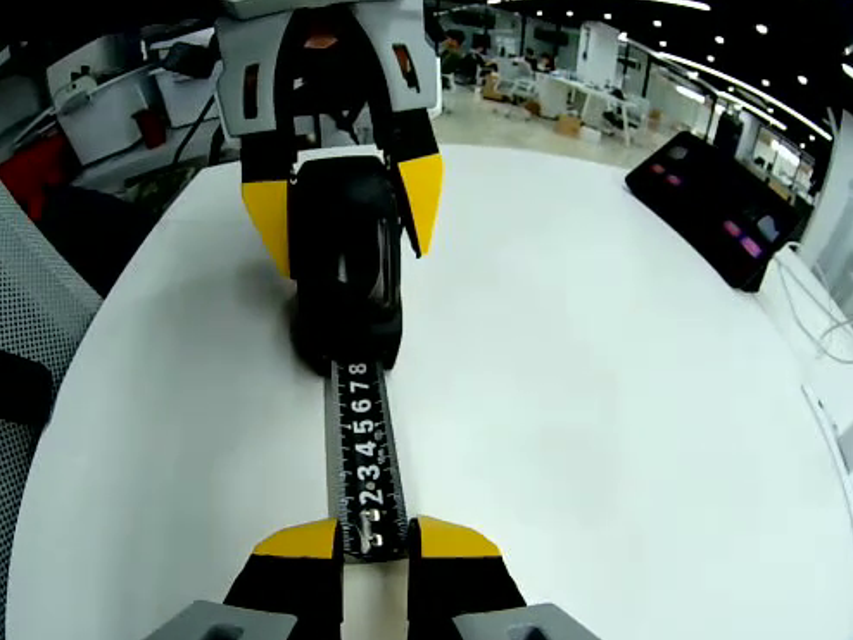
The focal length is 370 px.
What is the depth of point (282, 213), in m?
0.15
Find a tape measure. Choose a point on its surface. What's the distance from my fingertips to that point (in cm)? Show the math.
Where the fingertips would meet: pixel (386, 507), depth ≈ 12.5 cm
Tape measure: pixel (366, 495), depth ≈ 12.3 cm
Forward = object depth - fingertip depth = 12.3 - 12.5 = -0.2 cm
Right of the fingertips ≈ -0.7 cm
Down from the fingertips ≈ -0.6 cm
Distance = sqrt(forward^2 + right^2 + down^2) = sqrt((-0.2)^2 + (-0.7)^2 + (-0.6)^2) = 0.9 cm
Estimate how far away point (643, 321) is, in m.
0.20
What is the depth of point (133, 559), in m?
0.11
